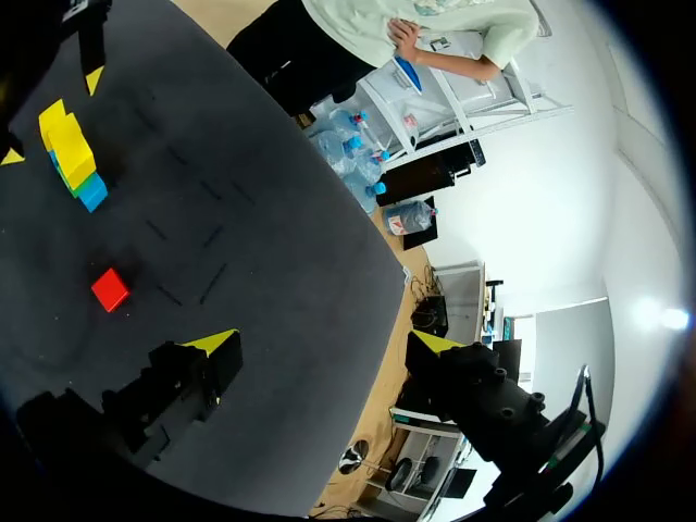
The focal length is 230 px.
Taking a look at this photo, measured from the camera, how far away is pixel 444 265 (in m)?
2.406

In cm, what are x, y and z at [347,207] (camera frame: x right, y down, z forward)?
(2.9, -8.9, 43.8)

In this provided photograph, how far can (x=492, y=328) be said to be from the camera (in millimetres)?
1727

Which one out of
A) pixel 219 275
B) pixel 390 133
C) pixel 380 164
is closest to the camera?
pixel 219 275

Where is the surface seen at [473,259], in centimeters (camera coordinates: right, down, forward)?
(150.9, 6.7, 213.0)

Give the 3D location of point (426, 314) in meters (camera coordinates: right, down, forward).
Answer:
(0.840, 0.550, 1.877)

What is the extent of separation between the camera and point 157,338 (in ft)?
0.588

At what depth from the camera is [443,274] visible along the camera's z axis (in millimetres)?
2419

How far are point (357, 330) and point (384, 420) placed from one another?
1.644 meters

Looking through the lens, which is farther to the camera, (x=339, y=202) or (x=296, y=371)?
(x=339, y=202)

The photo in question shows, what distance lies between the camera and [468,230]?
6.405 feet

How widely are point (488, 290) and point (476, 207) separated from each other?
0.898 m

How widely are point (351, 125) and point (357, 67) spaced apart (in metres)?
0.716

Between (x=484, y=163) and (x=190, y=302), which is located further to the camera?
(x=484, y=163)

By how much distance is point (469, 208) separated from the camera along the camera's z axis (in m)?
1.803

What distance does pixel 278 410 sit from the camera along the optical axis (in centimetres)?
26.4

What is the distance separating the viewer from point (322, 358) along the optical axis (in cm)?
33.8

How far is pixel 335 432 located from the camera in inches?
12.80

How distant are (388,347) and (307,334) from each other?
4.954ft

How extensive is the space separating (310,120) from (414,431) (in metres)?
2.516

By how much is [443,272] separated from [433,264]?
147mm

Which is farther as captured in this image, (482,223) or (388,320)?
(482,223)

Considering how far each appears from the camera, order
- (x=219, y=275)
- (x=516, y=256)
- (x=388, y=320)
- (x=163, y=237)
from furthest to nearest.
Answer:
1. (x=516, y=256)
2. (x=388, y=320)
3. (x=219, y=275)
4. (x=163, y=237)
